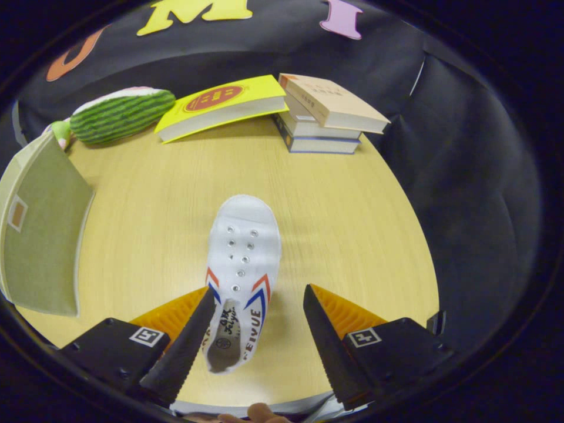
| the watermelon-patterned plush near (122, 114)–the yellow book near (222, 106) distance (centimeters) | 23 |
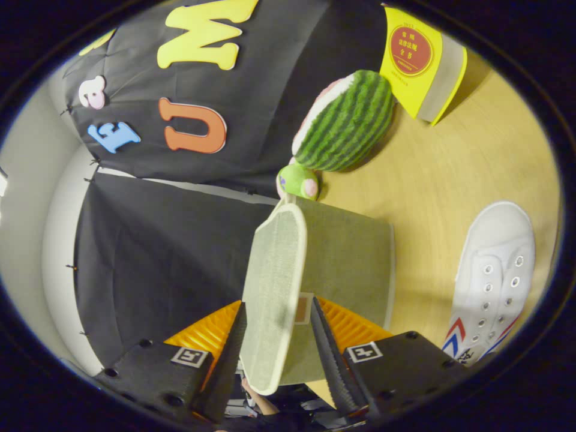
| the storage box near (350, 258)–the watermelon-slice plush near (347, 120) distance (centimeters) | 24 |
